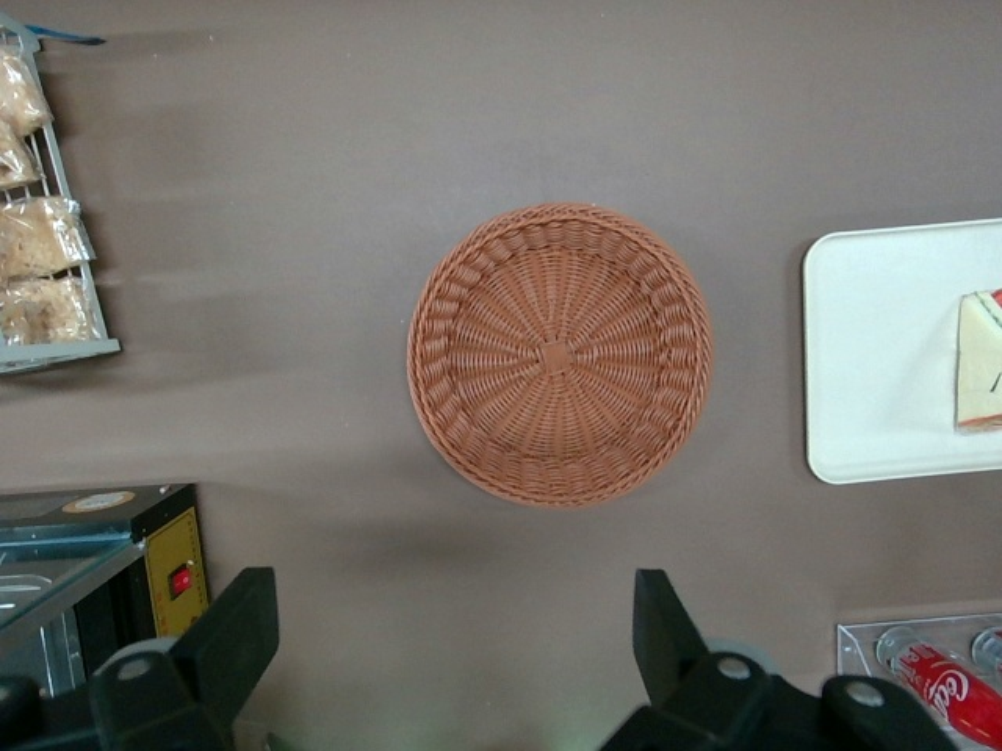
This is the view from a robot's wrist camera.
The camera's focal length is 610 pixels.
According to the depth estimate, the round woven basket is 62.3 centimeters from the camera.
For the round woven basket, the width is 28.9 centimeters.
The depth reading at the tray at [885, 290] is 62.9 centimeters.
